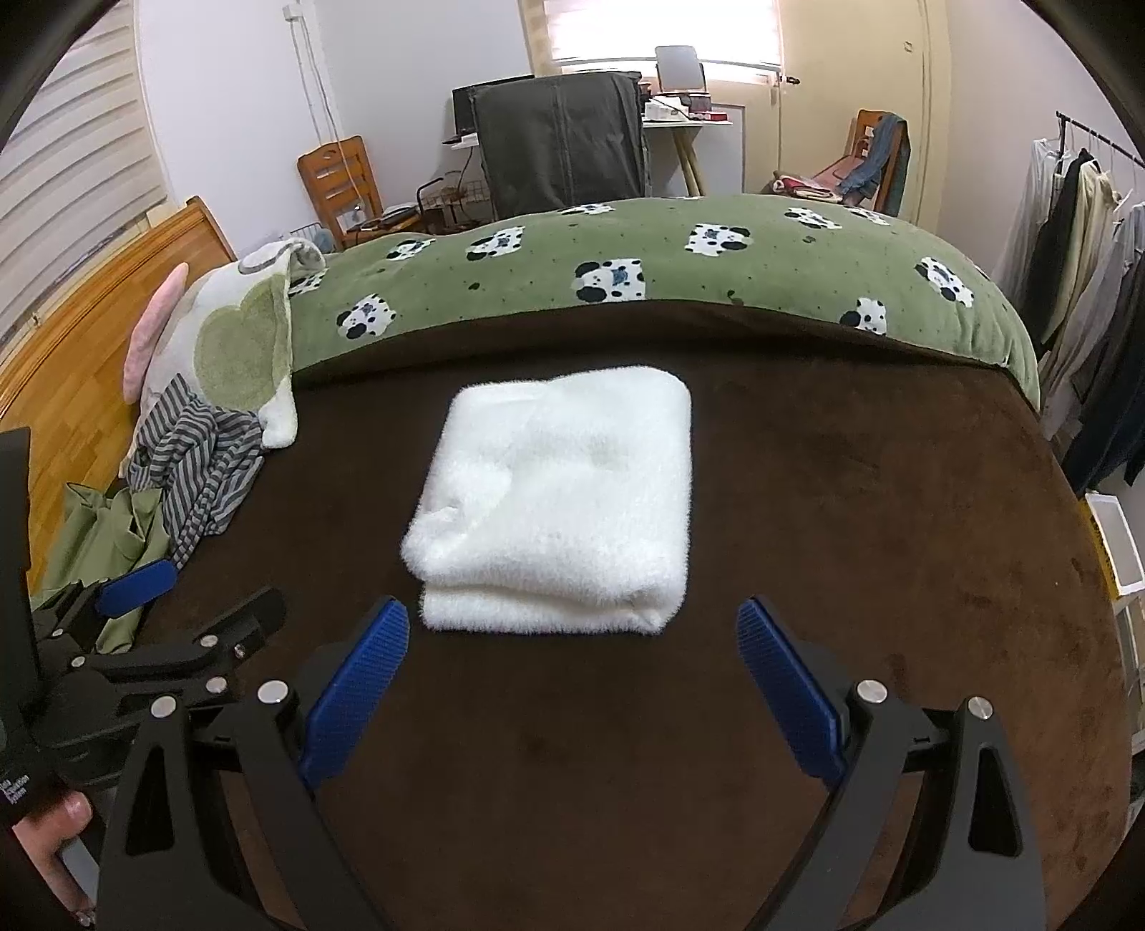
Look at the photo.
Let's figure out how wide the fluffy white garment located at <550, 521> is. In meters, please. roughly 0.232 m
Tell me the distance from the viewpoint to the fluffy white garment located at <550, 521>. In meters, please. 0.343 m.
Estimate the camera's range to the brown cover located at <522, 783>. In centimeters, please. Approximately 27.6 cm.
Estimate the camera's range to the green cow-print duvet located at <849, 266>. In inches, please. Looks like 19.3 in.
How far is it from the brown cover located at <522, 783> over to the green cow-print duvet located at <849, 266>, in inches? ~28.5 in
